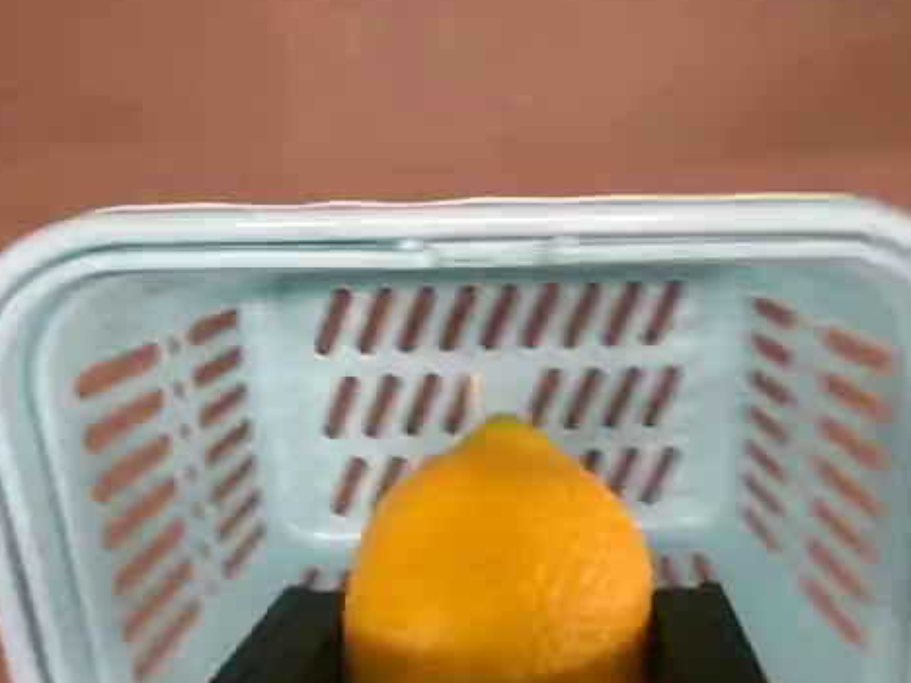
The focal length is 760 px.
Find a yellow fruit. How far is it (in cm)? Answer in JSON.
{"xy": [498, 605], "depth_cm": 12.0}
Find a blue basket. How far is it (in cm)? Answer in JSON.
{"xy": [190, 391], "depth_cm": 32.5}
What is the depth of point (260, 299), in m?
0.385
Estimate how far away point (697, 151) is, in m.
0.386
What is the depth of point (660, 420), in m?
0.422
